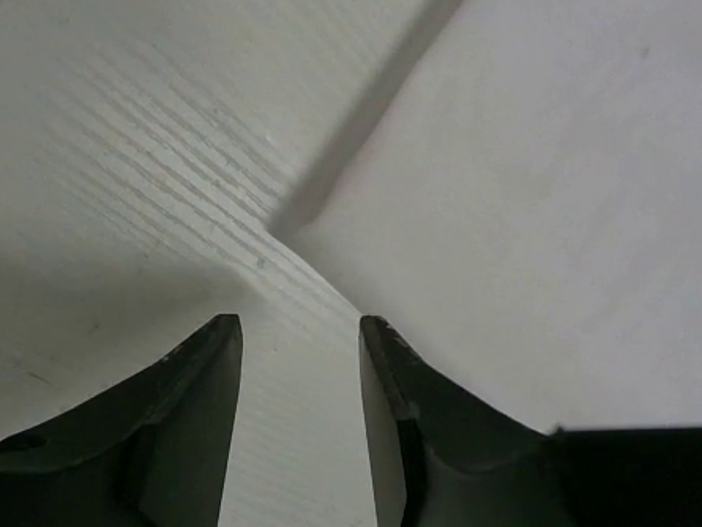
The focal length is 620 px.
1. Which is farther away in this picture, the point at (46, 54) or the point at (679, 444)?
the point at (46, 54)
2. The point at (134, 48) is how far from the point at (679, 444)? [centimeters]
13.5 cm
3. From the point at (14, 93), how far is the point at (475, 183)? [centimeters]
14.2 cm
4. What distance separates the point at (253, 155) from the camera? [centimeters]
15.9 cm
